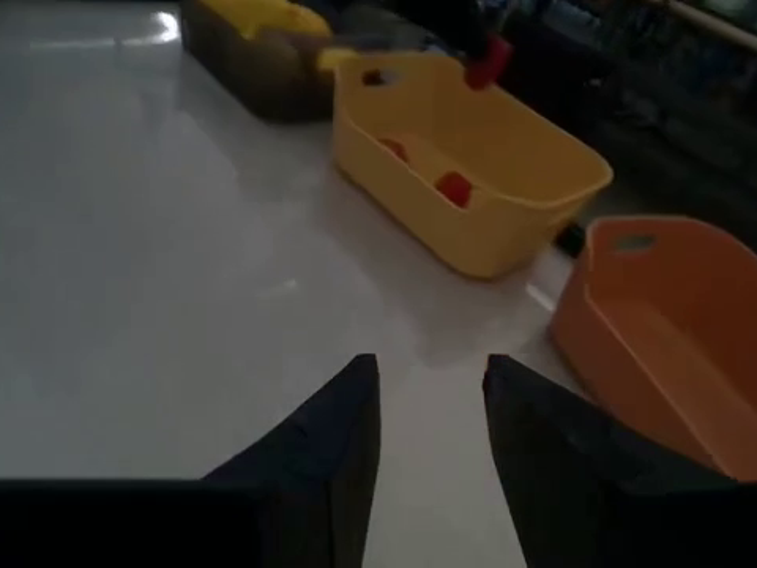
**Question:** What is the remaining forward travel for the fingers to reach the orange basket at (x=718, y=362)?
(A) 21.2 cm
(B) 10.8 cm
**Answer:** A

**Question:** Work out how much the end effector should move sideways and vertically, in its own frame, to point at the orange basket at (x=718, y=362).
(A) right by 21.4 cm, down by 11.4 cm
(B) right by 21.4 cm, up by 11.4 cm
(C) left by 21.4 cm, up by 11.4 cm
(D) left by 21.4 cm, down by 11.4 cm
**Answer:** A

